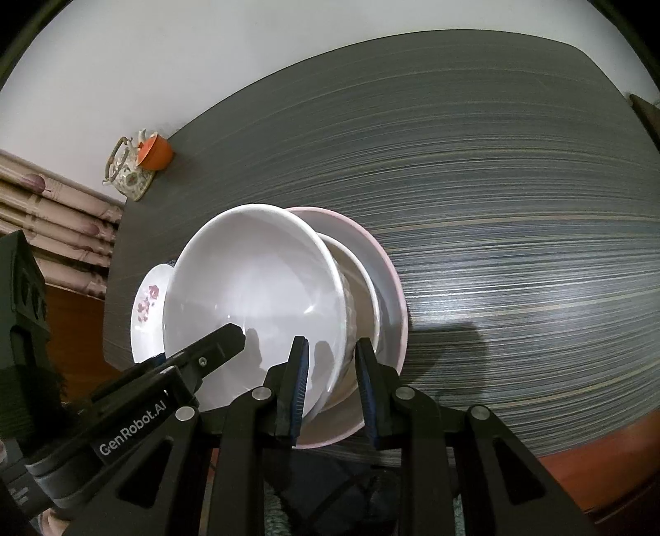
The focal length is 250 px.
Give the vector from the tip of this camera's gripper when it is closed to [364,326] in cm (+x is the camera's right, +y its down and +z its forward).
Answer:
(1.8, -0.8, 2.1)

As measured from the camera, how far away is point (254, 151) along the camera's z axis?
311 mm

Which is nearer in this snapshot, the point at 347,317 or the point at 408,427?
the point at 408,427

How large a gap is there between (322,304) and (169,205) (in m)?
0.40

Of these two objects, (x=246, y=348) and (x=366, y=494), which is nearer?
(x=246, y=348)

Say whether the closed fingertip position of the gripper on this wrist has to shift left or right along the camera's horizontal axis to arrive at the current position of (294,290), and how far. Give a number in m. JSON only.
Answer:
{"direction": "left", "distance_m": 0.023}

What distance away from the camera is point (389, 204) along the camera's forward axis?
0.717 ft

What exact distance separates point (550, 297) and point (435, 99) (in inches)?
9.42

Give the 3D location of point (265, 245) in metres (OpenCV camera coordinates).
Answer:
(-0.037, -0.019, 0.140)

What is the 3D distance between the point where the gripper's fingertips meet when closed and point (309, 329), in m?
0.03

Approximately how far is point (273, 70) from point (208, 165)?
0.759ft

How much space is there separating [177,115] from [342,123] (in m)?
0.47

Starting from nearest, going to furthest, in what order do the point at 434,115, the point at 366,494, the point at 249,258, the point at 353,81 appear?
the point at 249,258, the point at 366,494, the point at 434,115, the point at 353,81

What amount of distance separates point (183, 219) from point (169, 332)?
0.940ft

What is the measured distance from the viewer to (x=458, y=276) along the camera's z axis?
184 millimetres

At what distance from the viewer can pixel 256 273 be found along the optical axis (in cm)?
15.3

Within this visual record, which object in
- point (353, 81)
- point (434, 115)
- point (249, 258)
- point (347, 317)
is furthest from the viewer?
point (353, 81)

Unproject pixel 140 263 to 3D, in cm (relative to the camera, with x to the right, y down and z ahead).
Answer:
(-37.7, -3.0, 39.5)

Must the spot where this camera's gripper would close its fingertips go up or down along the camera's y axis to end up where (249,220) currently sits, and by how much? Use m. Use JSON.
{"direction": "up", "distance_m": 0.067}

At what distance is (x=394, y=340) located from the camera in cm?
14.5

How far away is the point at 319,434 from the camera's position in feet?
0.47

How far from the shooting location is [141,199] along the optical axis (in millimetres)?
467

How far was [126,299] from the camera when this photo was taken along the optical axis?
0.40 m

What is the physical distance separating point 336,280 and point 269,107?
369 mm

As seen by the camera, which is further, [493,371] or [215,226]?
[493,371]

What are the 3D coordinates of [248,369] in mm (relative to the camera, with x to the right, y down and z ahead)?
(-55, 59, 153)

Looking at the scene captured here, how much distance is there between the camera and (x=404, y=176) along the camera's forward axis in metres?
0.22
